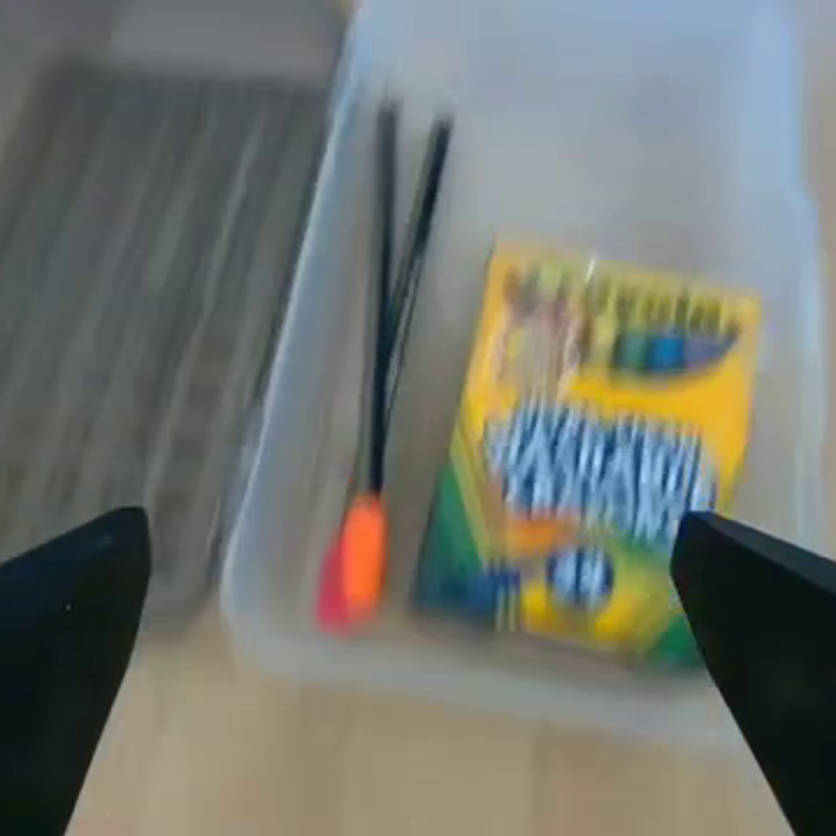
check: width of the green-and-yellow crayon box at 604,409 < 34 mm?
nope
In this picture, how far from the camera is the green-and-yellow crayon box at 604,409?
179 mm
